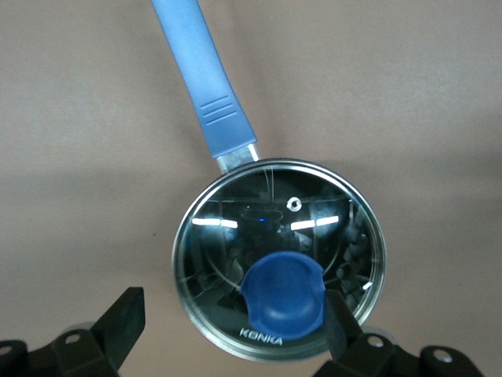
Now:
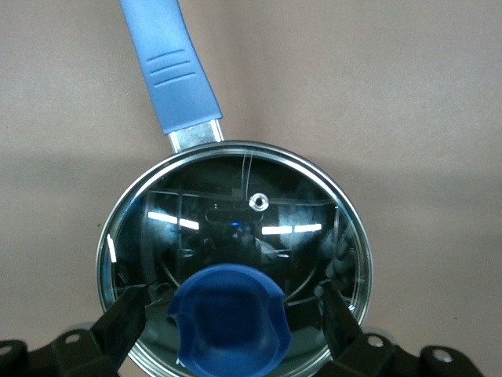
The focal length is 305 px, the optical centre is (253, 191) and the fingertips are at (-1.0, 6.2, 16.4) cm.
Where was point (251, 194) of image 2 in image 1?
[287, 198]
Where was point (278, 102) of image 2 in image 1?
[294, 119]
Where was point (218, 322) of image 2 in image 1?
[275, 294]
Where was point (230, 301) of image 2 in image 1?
[284, 278]
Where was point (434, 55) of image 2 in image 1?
[420, 67]
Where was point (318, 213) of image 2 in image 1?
[339, 208]
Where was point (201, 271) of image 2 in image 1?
[261, 259]
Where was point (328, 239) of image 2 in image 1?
[349, 227]
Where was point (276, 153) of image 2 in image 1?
[302, 165]
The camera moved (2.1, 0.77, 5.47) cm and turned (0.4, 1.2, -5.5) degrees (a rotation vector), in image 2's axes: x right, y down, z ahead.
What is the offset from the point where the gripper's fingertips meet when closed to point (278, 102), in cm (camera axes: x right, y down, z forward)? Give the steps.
In image 1: (294, 119)
Lens distortion: small
Corrected for the turn = (294, 119) rotated by (-0.4, -1.2, 5.5) degrees = (294, 125)
Parallax in y = 125 − 102 = 23 px
Pixels from centre = 125 − 191 = -66 px
Depth = (focal length × move down − pixels from centre × move ahead) ÷ parallax = (305 × 0.77 − (-66) × 5.47) ÷ 23 = (234.85 − (-361.02)) ÷ 23 = 595.87 ÷ 23 = 25.9 cm
Right of the camera = (x − centre x) × depth ÷ focal length = (278 − 253) × 25.9 ÷ 305 = 2.1 cm
Down from the camera = (y − centre y) × depth ÷ focal length = (102 − 191) × 25.9 ÷ 305 = -7.6 cm
Offset = (right, down, depth) − fingertips = (2.1, -7.6, 25.9) − (-1.0, 6.2, 16.4) = (3.1, -13.8, 9.5) cm
Between the fingers? no
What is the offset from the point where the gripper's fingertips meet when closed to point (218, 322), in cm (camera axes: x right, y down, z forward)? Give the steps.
In image 1: (275, 294)
Lens distortion: small
Corrected for the turn = (275, 294) rotated by (-0.4, -1.2, 5.5) degrees = (259, 298)
Parallax in x = 259 − 218 = 41 px
Pixels from centre = 259 − 253 = 6 px
Depth = (focal length × move right − pixels from centre × move ahead) ÷ parallax = (305 × 2.1 − 6 × 5.47) ÷ 41 = (640.5 − 32.82) ÷ 41 = 607.68 ÷ 41 = 14.8 cm
Right of the camera = (x − centre x) × depth ÷ focal length = (218 − 253) × 14.8 ÷ 305 = -1.7 cm
Down from the camera = (y − centre y) × depth ÷ focal length = (322 − 191) × 14.8 ÷ 305 = 6.4 cm
Offset = (right, down, depth) − fingertips = (-1.7, 6.4, 14.8) − (-1.0, 6.2, 16.4) = (-0.7, 0.2, -1.6) cm
Between the fingers? yes
